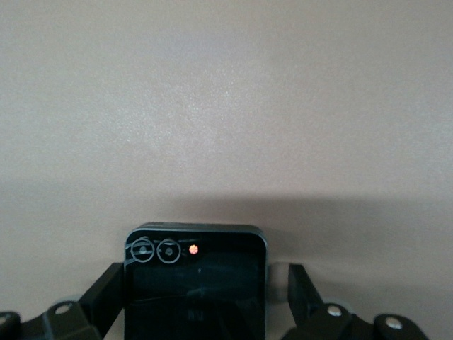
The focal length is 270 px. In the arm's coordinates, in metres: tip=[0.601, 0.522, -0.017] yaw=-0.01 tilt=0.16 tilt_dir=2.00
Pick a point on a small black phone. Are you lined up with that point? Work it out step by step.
Small black phone: at (196, 282)
Where the gripper would land: (210, 270)
Error right in the image ≈ -0.003 m
Error up in the image ≈ 0.004 m
Image right, in the arm's axes = (cos(yaw), sin(yaw)) = (cos(-0.01), sin(-0.01)) = (1.000, -0.010)
Image up, in the arm's axes = (-sin(yaw), cos(yaw)) = (0.010, 1.000)
Move = error right × image right + error up × image up = -0.003 × (1.000, -0.010) + 0.004 × (0.010, 1.000) = (-0.003, 0.004) m
New position = tip + move = (0.601, 0.522) + (-0.003, 0.004) = (0.598, 0.526) m
Length of the move = √((-0.003)² + 0.004²) = 0.005 m
Lined up (within 0.02 m)? 0.005 < 0.02, so yes
